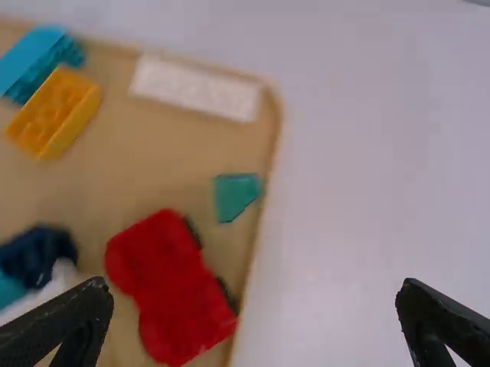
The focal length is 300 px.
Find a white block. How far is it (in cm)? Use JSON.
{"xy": [197, 87], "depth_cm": 22.6}
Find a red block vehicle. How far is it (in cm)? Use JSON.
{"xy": [172, 287], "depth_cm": 18.8}
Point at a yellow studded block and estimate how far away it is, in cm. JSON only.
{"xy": [53, 114], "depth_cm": 20.9}
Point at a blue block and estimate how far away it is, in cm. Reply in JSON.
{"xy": [38, 62], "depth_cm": 20.8}
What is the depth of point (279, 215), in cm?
23.2
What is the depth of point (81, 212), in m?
0.223
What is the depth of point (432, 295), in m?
0.078
